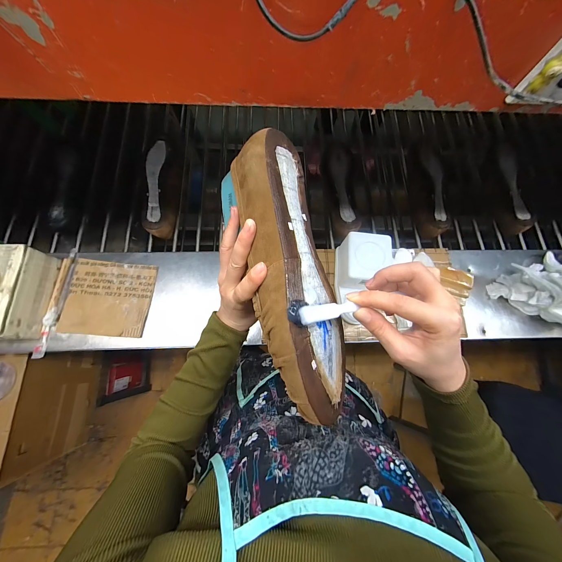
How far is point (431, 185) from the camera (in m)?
0.63
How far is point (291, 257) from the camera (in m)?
0.20
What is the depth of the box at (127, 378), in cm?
105.0
